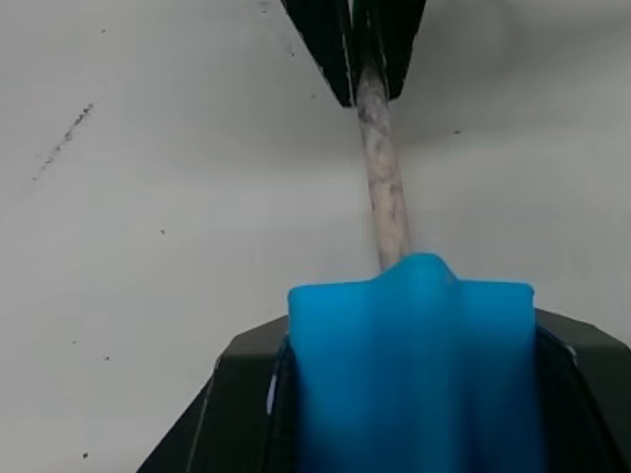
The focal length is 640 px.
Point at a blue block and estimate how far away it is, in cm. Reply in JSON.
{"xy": [418, 410], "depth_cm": 7.6}
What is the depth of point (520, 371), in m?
0.08
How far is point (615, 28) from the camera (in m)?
0.12
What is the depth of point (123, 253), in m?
0.11
